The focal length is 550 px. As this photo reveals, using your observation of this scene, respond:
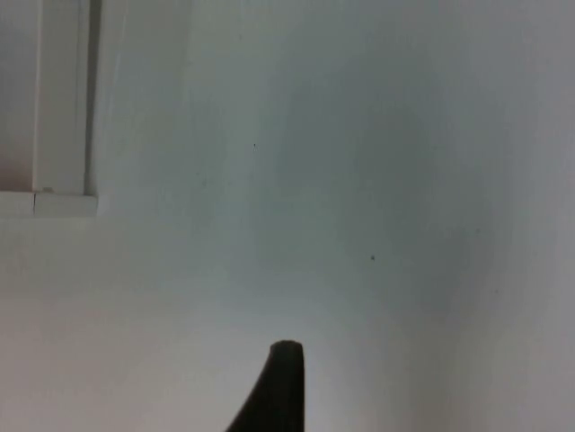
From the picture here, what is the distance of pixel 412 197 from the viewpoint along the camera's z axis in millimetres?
334

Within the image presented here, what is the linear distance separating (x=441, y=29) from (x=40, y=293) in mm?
297

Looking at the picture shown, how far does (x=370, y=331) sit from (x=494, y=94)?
0.536 ft

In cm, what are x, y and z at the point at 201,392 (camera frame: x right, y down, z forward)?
(-5.1, 9.6, 32.8)

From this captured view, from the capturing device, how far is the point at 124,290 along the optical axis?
13.26 inches

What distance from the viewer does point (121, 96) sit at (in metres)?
0.349

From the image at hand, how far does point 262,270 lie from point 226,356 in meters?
0.056

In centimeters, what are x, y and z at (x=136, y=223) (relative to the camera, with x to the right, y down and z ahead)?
(-9.3, -0.5, 34.1)

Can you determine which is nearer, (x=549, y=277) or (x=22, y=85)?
(x=549, y=277)

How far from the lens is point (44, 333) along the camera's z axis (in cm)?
33.7

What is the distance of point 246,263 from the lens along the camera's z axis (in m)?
0.335

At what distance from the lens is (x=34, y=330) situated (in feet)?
1.106

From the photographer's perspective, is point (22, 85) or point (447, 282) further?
point (22, 85)

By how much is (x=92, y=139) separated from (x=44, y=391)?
0.515 feet

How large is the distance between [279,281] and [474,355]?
0.401 feet

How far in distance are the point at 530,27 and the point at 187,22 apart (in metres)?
0.214

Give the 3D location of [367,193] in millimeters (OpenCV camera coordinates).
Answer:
(49, -23, 335)

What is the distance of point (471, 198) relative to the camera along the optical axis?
332mm

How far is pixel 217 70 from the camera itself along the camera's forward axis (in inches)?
13.70

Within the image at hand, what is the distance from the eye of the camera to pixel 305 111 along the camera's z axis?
34.2 centimetres
